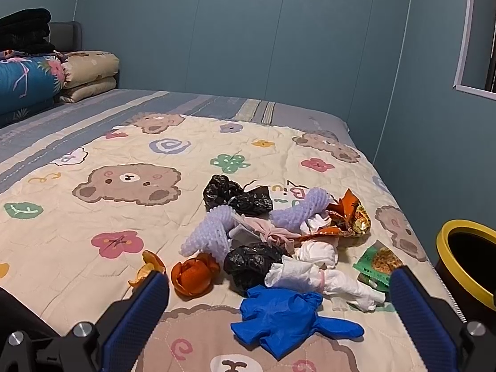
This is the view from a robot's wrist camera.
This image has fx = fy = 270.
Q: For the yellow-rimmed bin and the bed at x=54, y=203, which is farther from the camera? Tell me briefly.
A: The yellow-rimmed bin is more distant.
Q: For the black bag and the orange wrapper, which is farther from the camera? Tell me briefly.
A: The orange wrapper is more distant.
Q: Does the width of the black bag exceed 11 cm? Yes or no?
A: No
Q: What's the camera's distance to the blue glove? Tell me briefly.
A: Around 25.3 cm.
